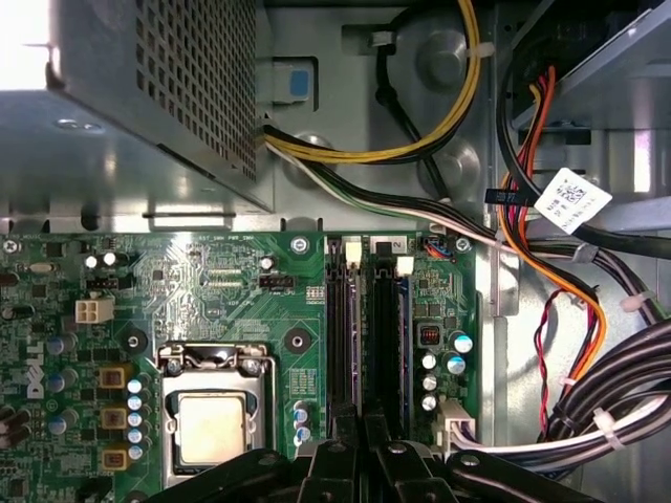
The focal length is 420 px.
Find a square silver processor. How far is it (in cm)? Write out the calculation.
Pixel: (211, 435)
Edges: (177, 429), (245, 429)
Apparent size = 245 - 177 = 68 px
True size ≈ 3.0 cm
Distance from the camera = focal length * true size / apparent size = 420 * 3.0 / 68 = 18.5 cm
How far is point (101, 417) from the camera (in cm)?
18.4
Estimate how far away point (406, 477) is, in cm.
9.2
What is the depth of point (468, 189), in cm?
19.2
